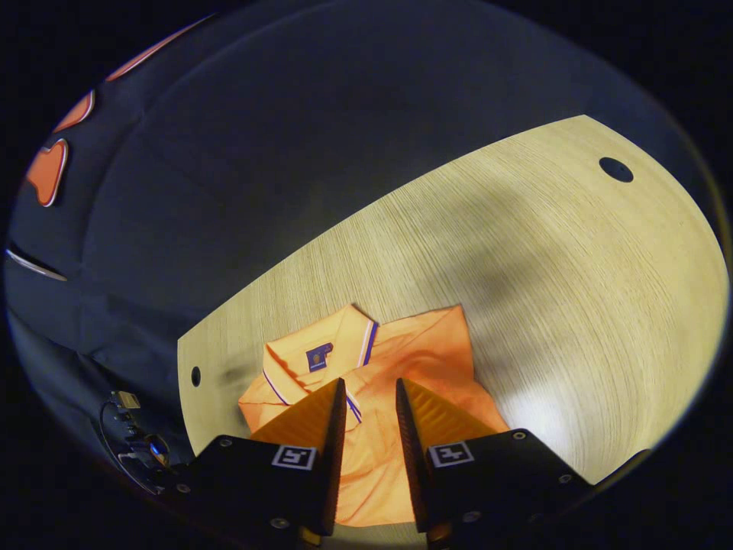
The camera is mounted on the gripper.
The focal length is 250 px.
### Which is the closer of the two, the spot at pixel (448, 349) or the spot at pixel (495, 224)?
the spot at pixel (448, 349)

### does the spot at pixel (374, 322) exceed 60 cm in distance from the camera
no

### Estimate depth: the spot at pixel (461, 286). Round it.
21 cm

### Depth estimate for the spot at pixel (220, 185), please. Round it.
21 cm

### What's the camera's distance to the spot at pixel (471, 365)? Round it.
18 cm

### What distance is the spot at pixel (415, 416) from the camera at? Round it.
9 cm

